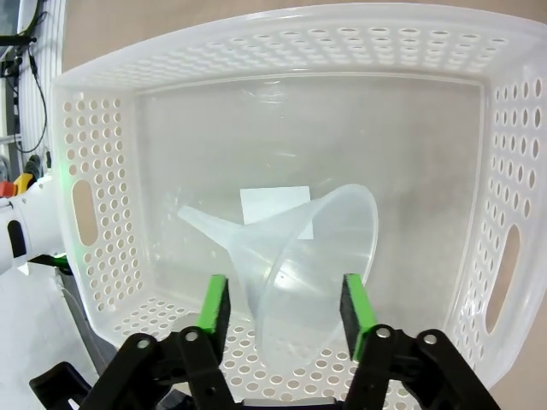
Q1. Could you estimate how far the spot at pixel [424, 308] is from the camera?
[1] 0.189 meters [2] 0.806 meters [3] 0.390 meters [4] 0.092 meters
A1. 1

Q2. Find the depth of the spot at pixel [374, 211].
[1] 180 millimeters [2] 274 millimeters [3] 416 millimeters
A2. 1

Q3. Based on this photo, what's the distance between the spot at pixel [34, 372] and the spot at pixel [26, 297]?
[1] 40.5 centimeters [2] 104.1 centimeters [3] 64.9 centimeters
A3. 3

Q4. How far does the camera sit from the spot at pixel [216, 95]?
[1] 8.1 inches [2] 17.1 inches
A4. 1

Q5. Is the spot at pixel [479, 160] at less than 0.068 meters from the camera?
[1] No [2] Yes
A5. 1

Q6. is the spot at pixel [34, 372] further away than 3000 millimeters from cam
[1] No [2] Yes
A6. 1

